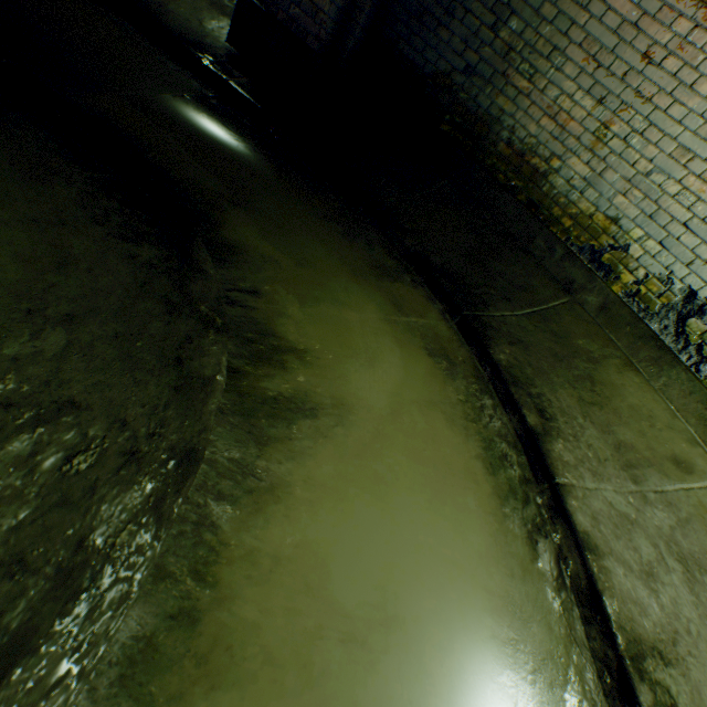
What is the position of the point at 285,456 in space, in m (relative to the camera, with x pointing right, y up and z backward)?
(-0.23, -0.35, -1.19)

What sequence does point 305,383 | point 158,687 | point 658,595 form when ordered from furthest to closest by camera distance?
1. point 658,595
2. point 305,383
3. point 158,687

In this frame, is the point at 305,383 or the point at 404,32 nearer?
the point at 305,383

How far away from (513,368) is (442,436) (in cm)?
96

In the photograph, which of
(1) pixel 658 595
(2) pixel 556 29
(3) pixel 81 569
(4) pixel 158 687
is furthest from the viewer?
(2) pixel 556 29

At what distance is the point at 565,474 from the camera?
188 cm

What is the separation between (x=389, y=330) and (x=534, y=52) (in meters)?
3.11

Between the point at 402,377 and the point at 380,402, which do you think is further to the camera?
the point at 402,377

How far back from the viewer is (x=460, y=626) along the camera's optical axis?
1.16 m

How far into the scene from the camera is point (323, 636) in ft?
3.05

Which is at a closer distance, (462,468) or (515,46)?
(462,468)

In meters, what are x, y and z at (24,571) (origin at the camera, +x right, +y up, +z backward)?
(-0.58, -0.38, -0.62)

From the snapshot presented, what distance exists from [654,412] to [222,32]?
483cm

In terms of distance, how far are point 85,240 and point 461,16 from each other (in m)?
3.94

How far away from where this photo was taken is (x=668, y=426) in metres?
2.47

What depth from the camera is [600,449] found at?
2.22m

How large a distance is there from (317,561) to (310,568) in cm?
3

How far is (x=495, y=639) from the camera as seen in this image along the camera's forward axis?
1200 mm

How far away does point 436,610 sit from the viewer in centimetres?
115

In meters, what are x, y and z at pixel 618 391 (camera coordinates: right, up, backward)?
(1.97, -0.28, -2.64)

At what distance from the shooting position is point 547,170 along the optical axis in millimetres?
3381

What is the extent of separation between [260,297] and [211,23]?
3.33 metres

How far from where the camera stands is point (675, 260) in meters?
2.83
